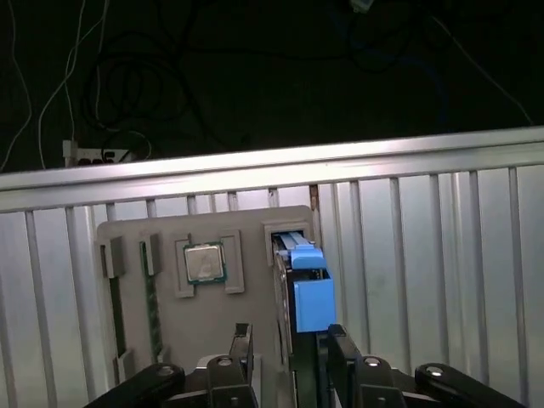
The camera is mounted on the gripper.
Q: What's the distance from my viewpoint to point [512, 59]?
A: 1.155 meters
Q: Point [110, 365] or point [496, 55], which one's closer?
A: point [110, 365]
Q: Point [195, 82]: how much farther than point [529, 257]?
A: 0.804 meters
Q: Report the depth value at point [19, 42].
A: 1.139 meters
